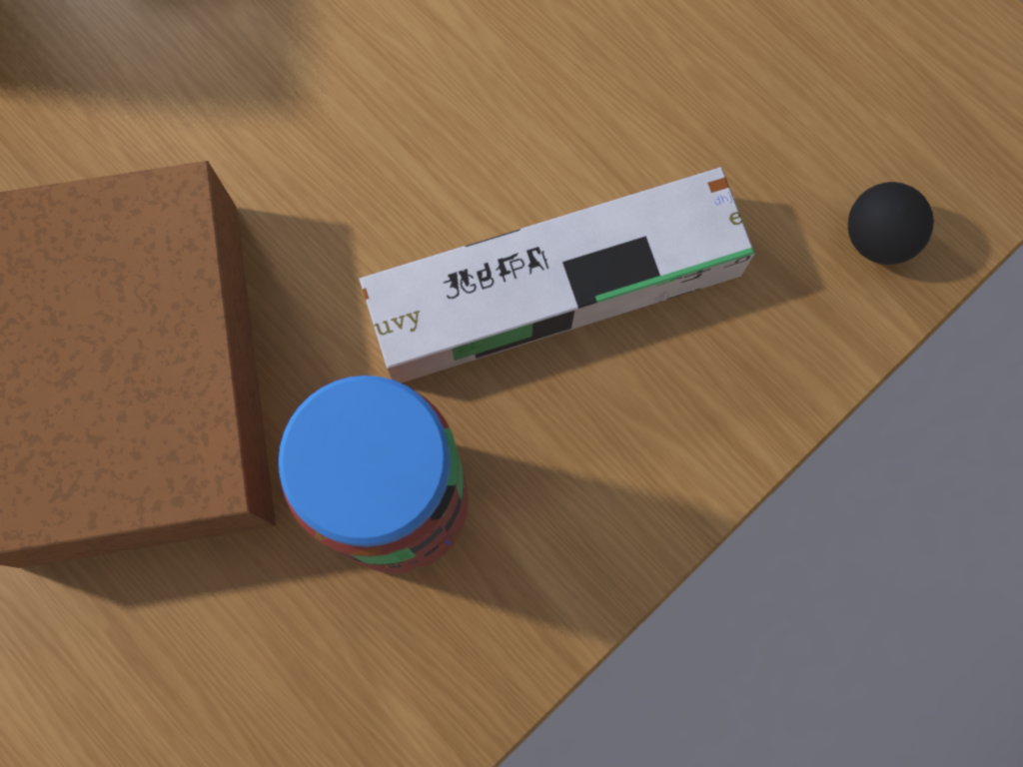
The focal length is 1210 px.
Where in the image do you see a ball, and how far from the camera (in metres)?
(890, 223), 0.566 metres

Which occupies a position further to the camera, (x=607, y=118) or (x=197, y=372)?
(x=607, y=118)

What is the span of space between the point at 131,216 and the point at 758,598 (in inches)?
34.81

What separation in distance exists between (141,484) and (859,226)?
1.147 feet

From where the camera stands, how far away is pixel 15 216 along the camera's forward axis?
0.54 meters

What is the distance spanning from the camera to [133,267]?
0.54 metres

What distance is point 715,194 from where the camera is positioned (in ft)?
1.87

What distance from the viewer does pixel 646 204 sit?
568 millimetres

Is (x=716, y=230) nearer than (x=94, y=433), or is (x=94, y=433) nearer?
(x=94, y=433)

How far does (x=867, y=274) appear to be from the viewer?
60.0cm

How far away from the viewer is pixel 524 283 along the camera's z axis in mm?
560

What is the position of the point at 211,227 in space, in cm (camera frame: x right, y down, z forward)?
(-13.4, -7.0, 54.1)

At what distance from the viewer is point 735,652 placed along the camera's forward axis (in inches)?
49.01

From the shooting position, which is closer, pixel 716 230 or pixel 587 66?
pixel 716 230

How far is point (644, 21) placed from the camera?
629 millimetres

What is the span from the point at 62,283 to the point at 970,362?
104.2cm

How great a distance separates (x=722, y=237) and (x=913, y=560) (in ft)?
2.66

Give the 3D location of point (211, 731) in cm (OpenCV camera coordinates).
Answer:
(-13.7, 15.9, 55.3)
